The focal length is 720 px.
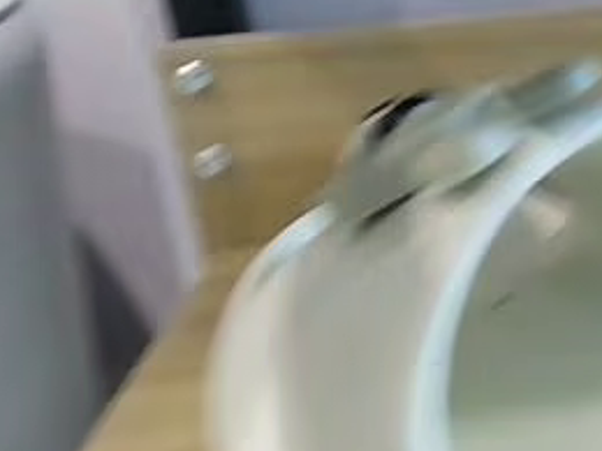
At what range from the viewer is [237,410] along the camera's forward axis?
6.13 inches

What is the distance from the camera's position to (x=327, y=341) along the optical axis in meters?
0.14

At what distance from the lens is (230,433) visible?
0.16m

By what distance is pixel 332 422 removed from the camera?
0.13 metres

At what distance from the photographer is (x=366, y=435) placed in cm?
12.5

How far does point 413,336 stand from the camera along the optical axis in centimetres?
11.9

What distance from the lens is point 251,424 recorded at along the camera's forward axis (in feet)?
0.49

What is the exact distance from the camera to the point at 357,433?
0.13m

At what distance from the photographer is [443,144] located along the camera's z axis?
133mm
